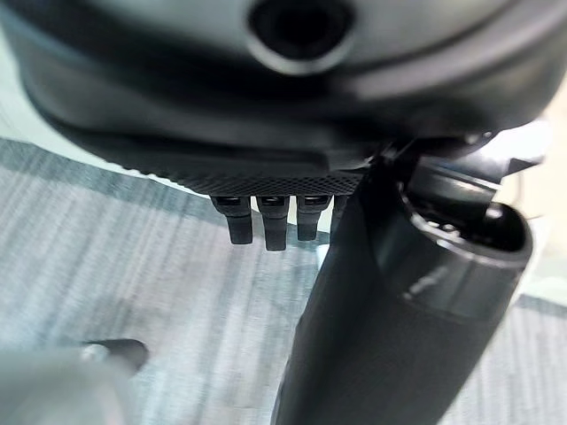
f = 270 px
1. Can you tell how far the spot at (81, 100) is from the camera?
Approximately 6 centimeters.
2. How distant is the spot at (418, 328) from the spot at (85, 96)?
Approximately 9 centimeters.
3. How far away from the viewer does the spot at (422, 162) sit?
Approximately 6 centimeters.
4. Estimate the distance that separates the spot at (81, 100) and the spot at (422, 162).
Approximately 8 centimeters.
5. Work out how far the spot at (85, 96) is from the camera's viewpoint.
Approximately 6 centimeters.
